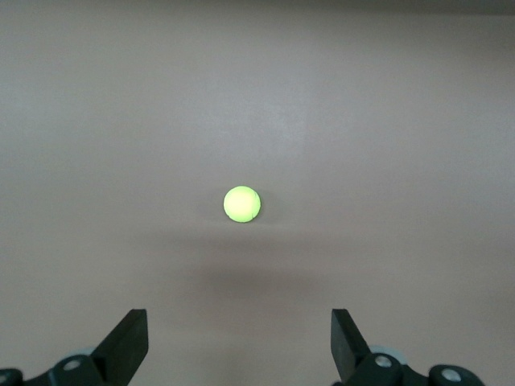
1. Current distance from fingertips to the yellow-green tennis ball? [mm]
389
